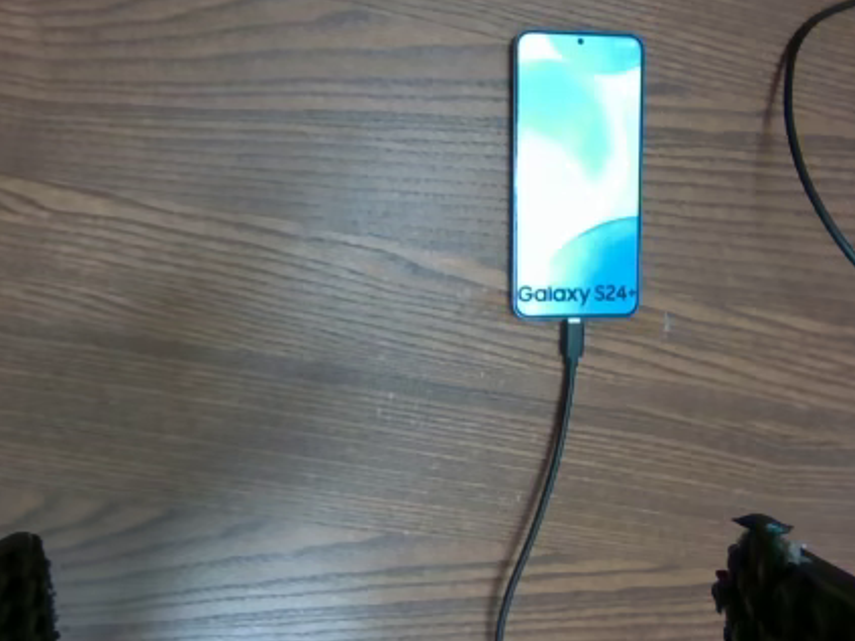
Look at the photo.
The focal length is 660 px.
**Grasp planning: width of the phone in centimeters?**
7.4

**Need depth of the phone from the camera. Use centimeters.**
36.0

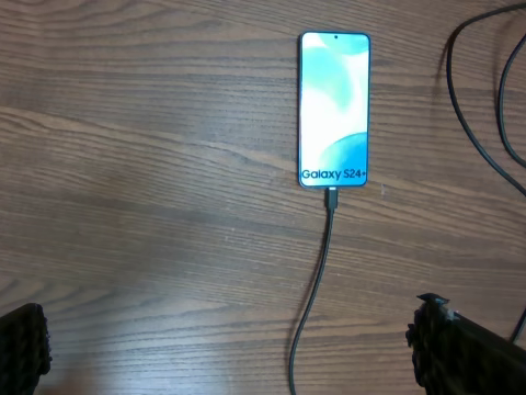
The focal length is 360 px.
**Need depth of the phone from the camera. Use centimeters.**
36.0

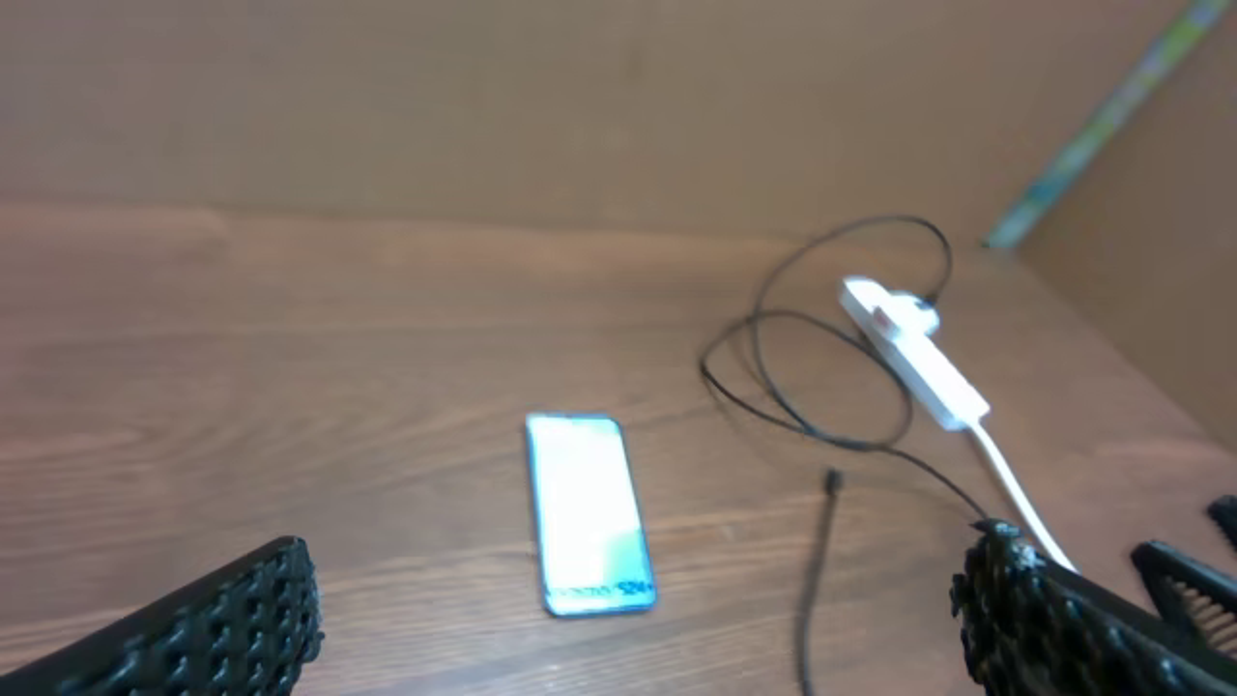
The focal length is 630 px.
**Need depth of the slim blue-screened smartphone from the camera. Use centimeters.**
44.2

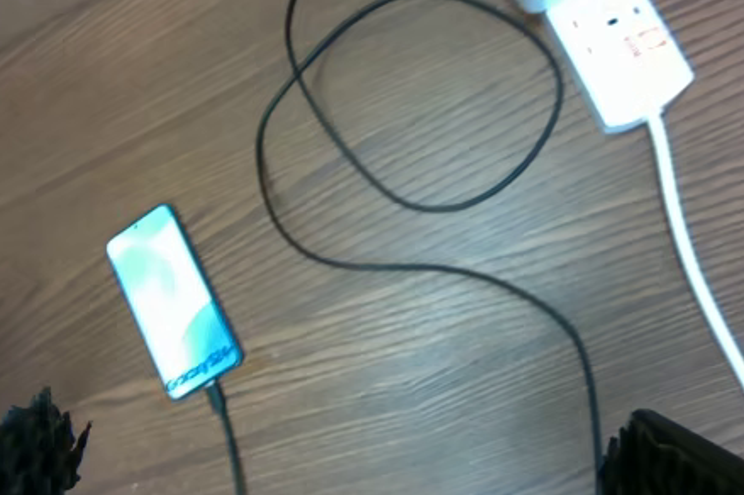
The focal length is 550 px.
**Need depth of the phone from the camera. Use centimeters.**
46.1

